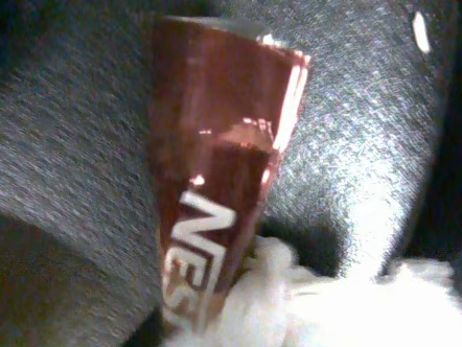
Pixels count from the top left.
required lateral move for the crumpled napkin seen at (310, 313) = right
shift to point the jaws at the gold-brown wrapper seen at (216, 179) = left: 0.1 centimetres; up: 4.6 centimetres
